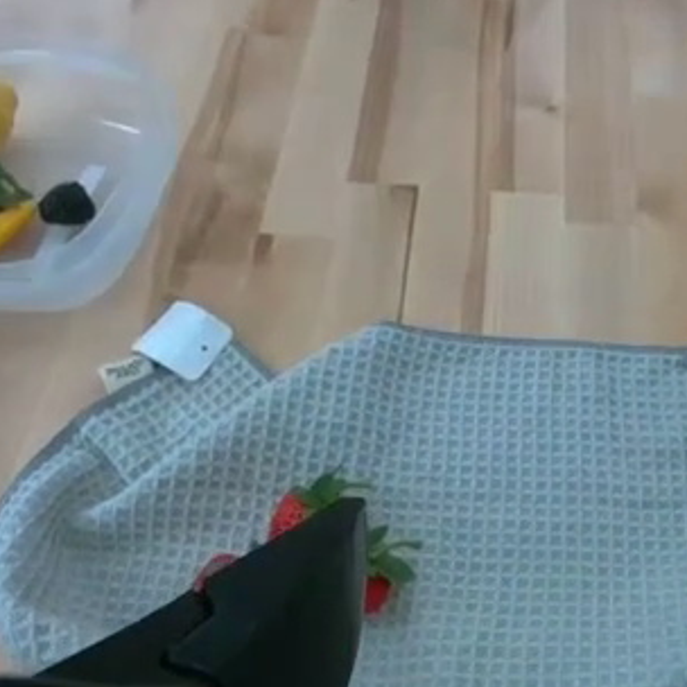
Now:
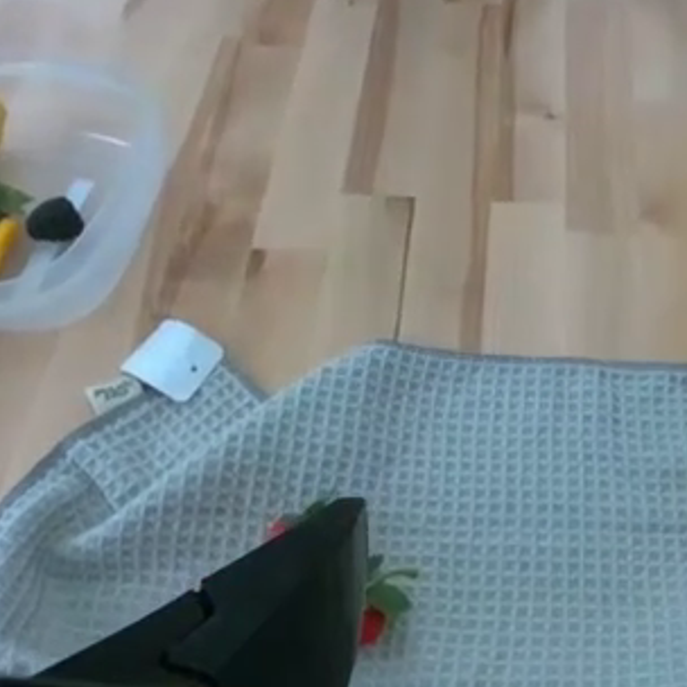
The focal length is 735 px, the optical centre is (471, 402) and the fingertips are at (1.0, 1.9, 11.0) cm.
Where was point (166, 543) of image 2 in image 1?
[178, 516]
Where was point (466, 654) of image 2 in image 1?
[468, 622]
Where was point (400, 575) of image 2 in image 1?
[404, 546]
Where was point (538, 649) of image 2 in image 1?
[537, 618]
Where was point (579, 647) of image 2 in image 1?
[577, 616]
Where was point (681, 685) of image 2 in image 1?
[674, 651]
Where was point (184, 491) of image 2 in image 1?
[195, 466]
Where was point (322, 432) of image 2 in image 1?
[328, 410]
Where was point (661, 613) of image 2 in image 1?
[654, 584]
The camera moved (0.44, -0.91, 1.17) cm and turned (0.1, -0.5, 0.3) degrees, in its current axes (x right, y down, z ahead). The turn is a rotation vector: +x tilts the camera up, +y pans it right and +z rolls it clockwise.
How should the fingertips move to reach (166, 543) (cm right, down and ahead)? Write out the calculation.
Match in image 1: (178, 516)
Lens distortion: small
Corrected for the turn = (178, 516) rotated by (-0.1, 0.5, -0.3) degrees = (186, 518)
Parallax in y = 518 − 543 = -25 px
Pixels from centre = 518 − 402 = 116 px
Depth = (focal length × move down − pixels from centre × move ahead) / parallax = (735 × (-0.91) − 116 × 1.17) / (-25) = (-668.85 − 135.72) / (-25) = -804.57 / (-25) = 32.2 cm
Right of the camera = (x − centre x) × depth / focal length = (166 − 471) × 32.2 / 735 = -13.4 cm
Down from the camera = (y − centre y) × depth / focal length = (543 − 402) × 32.2 / 735 = 6.2 cm
Offset = (right, down, depth) − fingertips = (-13.4, 6.2, 32.2) − (1.0, 1.9, 11.0) = (-14.4, 4.3, 21.2) cm
Would the fingertips close on that exact spot? no
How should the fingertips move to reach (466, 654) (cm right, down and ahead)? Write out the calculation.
Match in image 1: (468, 622)
Lens distortion: small
Corrected for the turn = (468, 622) rotated by (-0.1, 0.5, -0.3) degrees = (476, 623)
Parallax in y = 623 − 654 = -31 px
Pixels from centre = 623 − 402 = 221 px
Depth = (focal length × move down − pixels from centre × move ahead) / parallax = (735 × (-0.91) − 221 × 1.17) / (-31) = (-668.85 − 258.57) / (-31) = -927.42 / (-31) = 29.9 cm
Right of the camera = (x − centre x) × depth / focal length = (466 − 471) × 29.9 / 735 = -0.2 cm
Down from the camera = (y − centre y) × depth / focal length = (654 − 402) × 29.9 / 735 = 10.3 cm
Offset = (right, down, depth) − fingertips = (-0.2, 10.3, 29.9) − (1.0, 1.9, 11.0) = (-1.2, 8.4, 18.9) cm
Would the fingertips close on that exact spot? no
